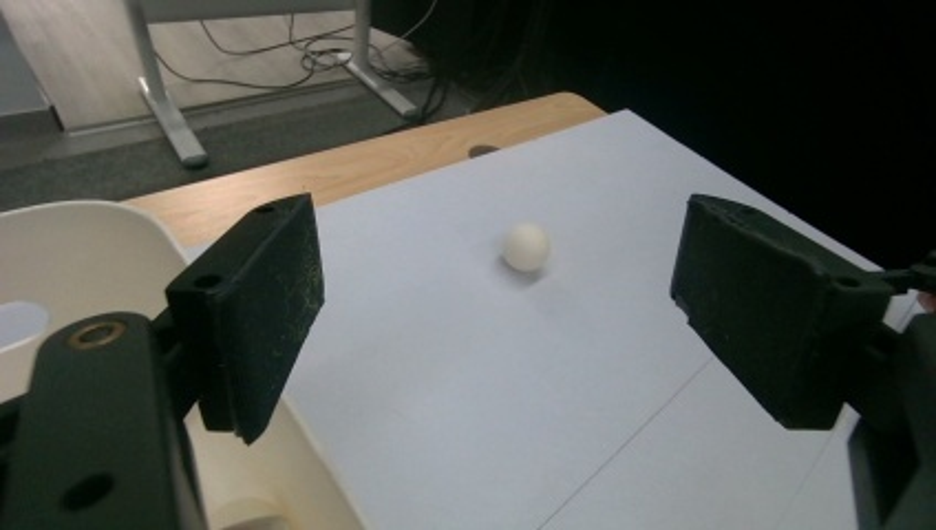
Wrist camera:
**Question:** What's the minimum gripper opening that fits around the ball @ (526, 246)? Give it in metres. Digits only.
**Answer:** 0.038

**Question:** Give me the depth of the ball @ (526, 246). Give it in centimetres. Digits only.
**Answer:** 38.7

